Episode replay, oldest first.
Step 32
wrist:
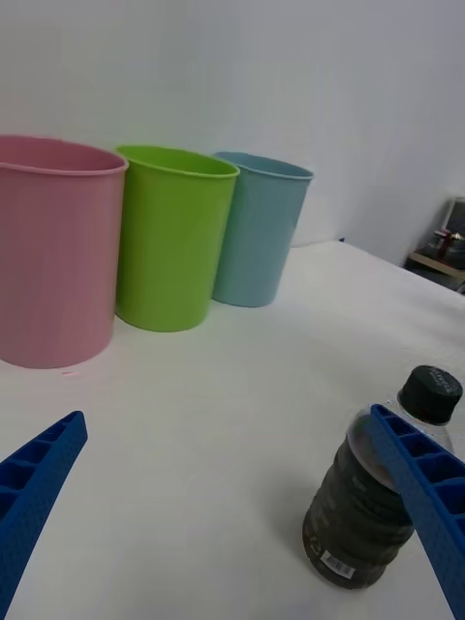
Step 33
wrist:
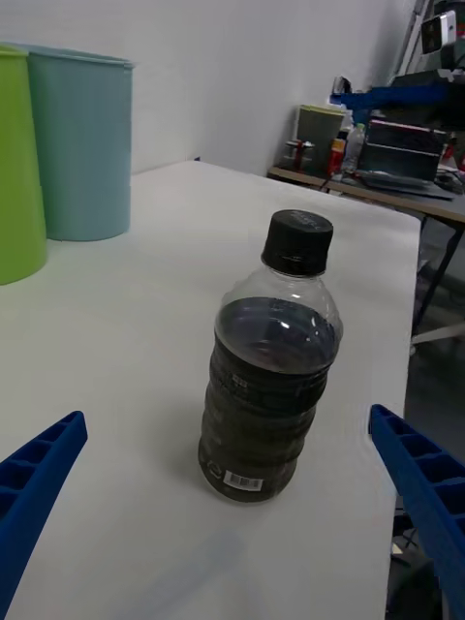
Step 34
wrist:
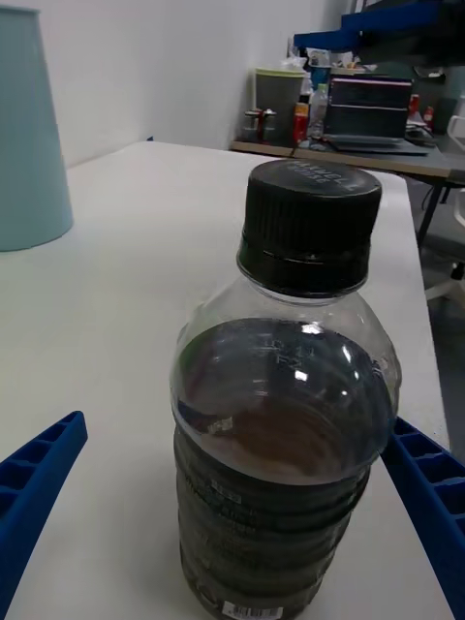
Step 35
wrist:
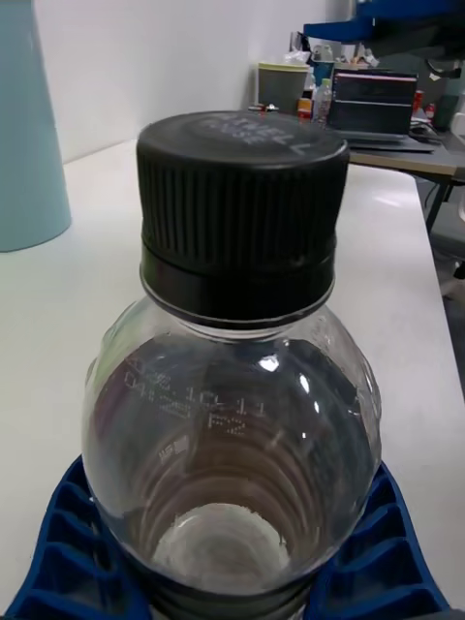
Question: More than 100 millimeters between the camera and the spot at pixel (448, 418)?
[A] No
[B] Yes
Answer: B

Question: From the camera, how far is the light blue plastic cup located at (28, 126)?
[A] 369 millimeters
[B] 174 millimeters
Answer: A

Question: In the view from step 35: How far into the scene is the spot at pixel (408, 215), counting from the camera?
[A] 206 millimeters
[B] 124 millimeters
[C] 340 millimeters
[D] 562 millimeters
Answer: D

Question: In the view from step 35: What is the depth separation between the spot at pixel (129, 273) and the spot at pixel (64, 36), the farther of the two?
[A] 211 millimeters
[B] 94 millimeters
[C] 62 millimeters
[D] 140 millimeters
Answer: A

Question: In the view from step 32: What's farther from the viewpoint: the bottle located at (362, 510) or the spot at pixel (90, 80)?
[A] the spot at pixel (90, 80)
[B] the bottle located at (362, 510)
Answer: A

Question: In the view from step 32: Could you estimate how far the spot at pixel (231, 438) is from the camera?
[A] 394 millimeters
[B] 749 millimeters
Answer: A

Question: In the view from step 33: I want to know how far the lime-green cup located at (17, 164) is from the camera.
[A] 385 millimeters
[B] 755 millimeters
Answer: A

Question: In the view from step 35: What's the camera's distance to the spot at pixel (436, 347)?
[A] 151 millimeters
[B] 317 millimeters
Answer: B

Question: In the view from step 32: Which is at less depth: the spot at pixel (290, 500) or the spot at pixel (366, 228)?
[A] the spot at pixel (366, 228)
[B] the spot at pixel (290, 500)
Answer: B

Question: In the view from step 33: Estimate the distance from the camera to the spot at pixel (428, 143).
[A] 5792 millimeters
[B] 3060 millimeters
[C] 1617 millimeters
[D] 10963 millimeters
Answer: C

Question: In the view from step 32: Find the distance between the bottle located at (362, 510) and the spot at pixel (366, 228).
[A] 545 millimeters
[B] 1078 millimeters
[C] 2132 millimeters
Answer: B

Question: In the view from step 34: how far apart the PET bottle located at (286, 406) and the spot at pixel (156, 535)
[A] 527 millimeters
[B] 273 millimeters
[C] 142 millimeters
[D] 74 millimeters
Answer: C

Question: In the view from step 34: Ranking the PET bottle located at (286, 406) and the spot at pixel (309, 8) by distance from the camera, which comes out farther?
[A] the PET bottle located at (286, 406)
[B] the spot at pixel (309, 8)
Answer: B

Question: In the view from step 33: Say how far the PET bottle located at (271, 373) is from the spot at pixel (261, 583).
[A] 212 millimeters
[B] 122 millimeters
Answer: B

